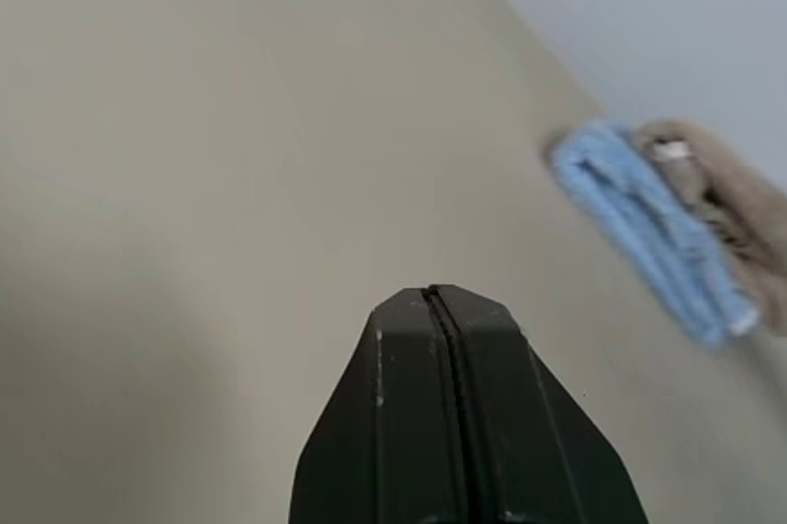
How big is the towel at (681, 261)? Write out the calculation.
Real size ~ 17.3 cm
Endpoints: (573, 133), (741, 333)
Apparent size = sqrt((741 - 573)**2 + (333 - 133)**2) = 261 px
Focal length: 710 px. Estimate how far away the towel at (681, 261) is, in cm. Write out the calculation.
Distance = focal length * real size / apparent size = 710 * 17.3 / 261 = 47.1 cm
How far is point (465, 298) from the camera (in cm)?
8.4
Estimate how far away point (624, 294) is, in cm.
43.2
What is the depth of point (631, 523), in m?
0.060
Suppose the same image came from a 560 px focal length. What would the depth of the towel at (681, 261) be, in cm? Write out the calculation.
Distance = focal length * real size / apparent size = 560 * 17.3 / 261 = 37.1 cm
